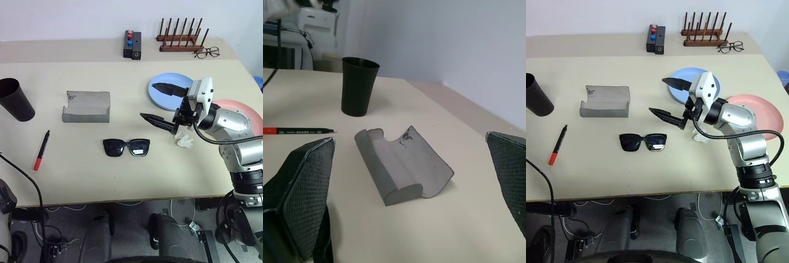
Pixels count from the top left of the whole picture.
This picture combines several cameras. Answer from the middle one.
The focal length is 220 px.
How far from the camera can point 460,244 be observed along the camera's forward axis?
255 millimetres

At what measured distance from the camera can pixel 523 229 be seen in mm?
76

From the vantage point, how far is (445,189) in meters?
0.34

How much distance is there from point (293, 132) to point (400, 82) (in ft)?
1.71

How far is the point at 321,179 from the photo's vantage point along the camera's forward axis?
0.269 feet

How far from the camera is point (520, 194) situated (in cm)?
7.7

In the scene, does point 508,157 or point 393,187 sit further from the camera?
point 393,187

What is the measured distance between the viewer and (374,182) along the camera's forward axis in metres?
0.31

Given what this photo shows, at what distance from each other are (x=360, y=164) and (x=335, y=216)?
10.7 cm

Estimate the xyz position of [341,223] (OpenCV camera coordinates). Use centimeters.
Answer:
(-6.0, 10.4, 24.4)

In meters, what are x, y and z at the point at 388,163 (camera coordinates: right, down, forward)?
(-0.009, 0.053, 0.359)

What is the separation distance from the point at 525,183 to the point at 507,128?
0.66 meters

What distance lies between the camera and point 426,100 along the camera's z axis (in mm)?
710

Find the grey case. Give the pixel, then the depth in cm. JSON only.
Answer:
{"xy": [403, 165], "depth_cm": 36.5}

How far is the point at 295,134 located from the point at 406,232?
24.6 cm

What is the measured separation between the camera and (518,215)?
0.08 meters

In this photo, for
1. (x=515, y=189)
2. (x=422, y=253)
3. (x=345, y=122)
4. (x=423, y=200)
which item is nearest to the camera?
(x=515, y=189)

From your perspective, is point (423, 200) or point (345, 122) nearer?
point (423, 200)
